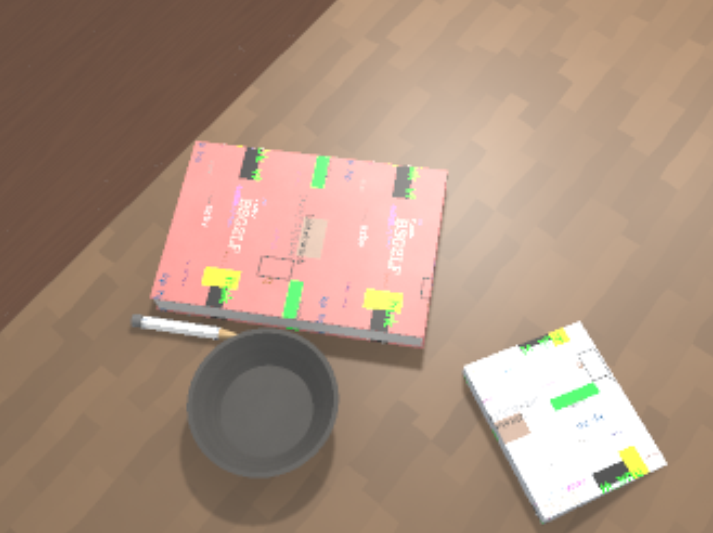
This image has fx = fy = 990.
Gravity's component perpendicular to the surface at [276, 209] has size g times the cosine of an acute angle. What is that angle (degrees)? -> 0
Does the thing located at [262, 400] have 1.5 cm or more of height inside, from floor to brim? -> Yes.
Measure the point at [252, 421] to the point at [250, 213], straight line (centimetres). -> 17.3
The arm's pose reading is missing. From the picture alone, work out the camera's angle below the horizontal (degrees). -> 65
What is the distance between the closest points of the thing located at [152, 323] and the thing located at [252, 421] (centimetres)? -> 2.1
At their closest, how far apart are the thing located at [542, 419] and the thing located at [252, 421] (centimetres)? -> 9.8
